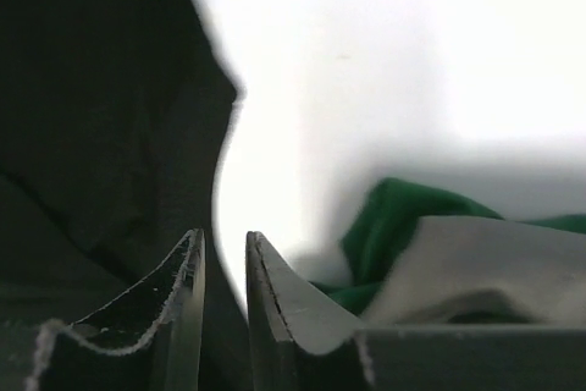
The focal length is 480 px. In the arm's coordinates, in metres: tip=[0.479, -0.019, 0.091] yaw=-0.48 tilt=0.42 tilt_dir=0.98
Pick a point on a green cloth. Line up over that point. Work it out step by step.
Green cloth: at (387, 225)
Where the gripper would land: (217, 154)
Gap right in the image ~ 0.077 m
Gap up in the image ~ -0.033 m
Image right, in the arm's axes = (cos(yaw), sin(yaw)) = (cos(-0.48), sin(-0.48)) = (0.887, -0.462)
Image up, in the arm's axes = (-sin(yaw), cos(yaw)) = (0.462, 0.887)
Move = gap right * image right + gap up * image up = 0.077 * (0.887, -0.462) + (-0.033) * (0.462, 0.887) = (0.053, -0.065) m
Target = tip + move = (0.479, -0.019) + (0.053, -0.065) = (0.532, -0.084) m
Length of the move = sqrt(0.053**2 + (-0.065)**2) = 0.084 m
Lined up before the move (within 0.02 m)? 0.084 >= 0.02, so no
